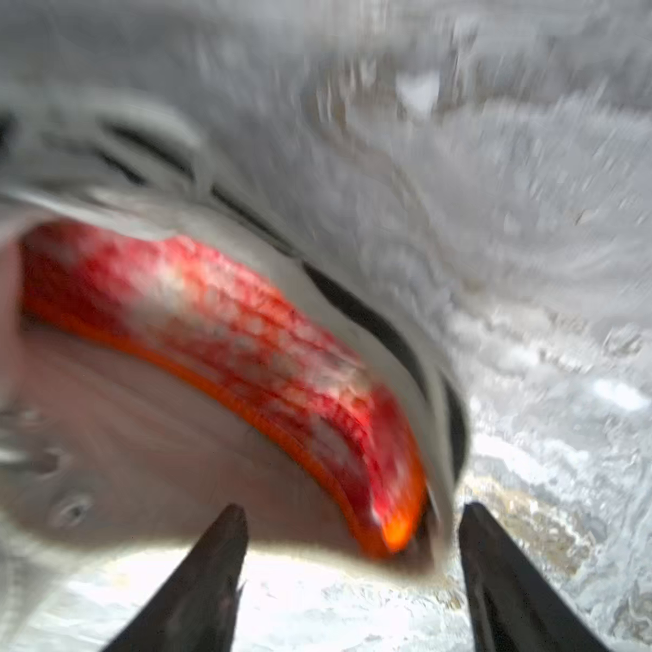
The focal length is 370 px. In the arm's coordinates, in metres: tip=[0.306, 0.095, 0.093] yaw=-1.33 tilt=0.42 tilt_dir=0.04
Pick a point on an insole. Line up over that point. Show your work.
Insole: pixel (164, 300)
Where the gripper would land: (343, 421)
Gap right in the image ≈ -0.084 m
Gap up in the image ≈ 0.053 m
Image right, in the arm's axes = (cos(yaw), sin(yaw)) = (cos(-1.33), sin(-1.33)) = (0.238, -0.971)
Image up, in the arm's axes = (-sin(yaw), cos(yaw)) = (0.971, 0.238)
Move = gap right × image right + gap up × image up = -0.084 × (0.238, -0.971) + 0.053 × (0.971, 0.238) = (0.031, 0.094) m
New position = tip + move = (0.306, 0.095) + (0.031, 0.094) = (0.337, 0.189) m
Distance to move = √(0.031² + 0.094²) = 0.099 m
Lined up before the move (within 0.02 m)? 0.099 ≥ 0.02, so no
